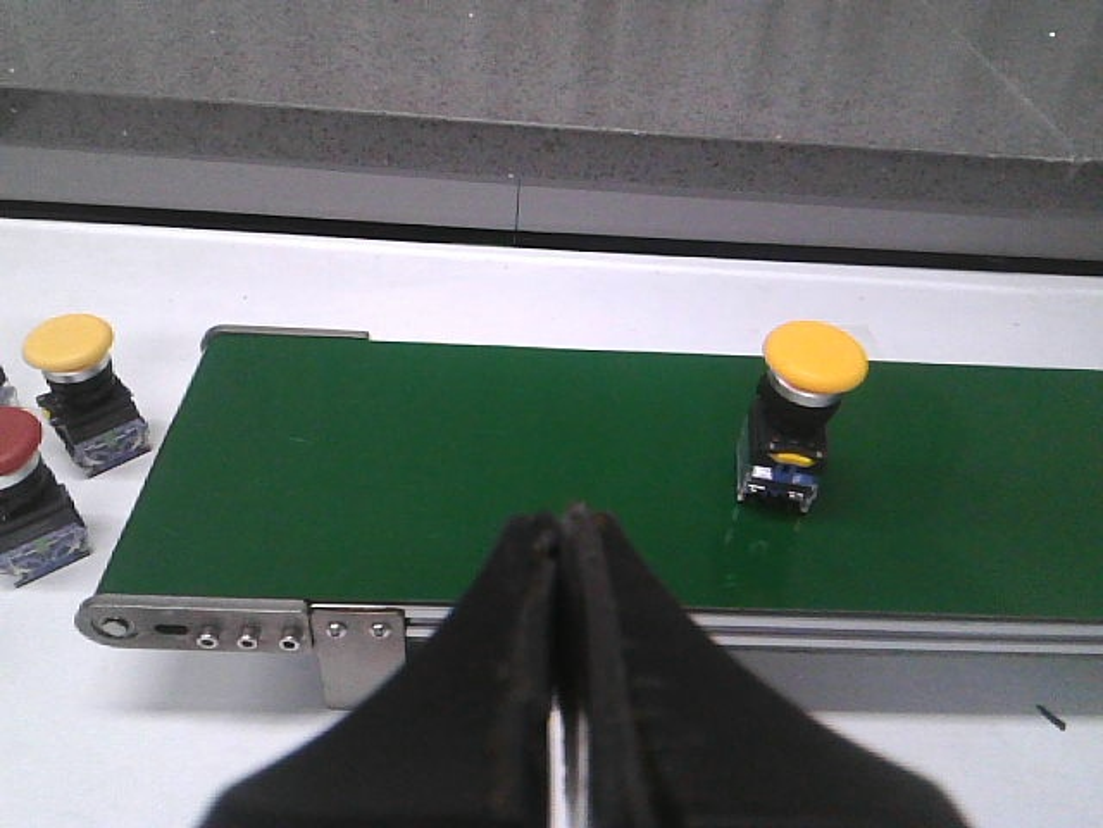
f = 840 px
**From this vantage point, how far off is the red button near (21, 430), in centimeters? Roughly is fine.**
35 cm

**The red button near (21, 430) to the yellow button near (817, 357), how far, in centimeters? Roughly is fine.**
32 cm

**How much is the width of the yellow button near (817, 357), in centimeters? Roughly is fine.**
4 cm

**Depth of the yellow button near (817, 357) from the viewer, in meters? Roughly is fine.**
0.33 m

